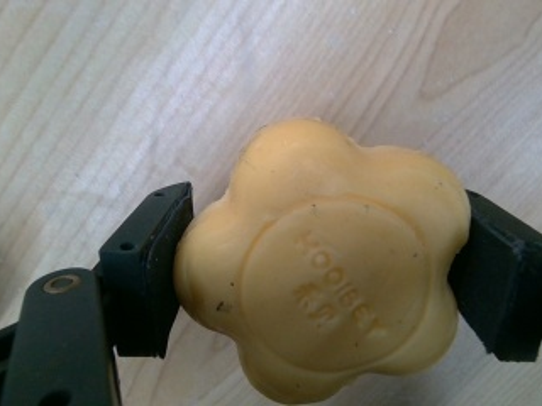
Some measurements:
dist pixel [315, 279] to the table located at [83, 102] (inches)	3.8
dist pixel [21, 259] to the soap located at [320, 261] (inches)	4.5
dist pixel [90, 303] to pixel [398, 278] (inches)	2.1
dist pixel [512, 161] to pixel [436, 43] (inches)	1.7
estimated depth of the soap located at [320, 261] (inches)	2.6
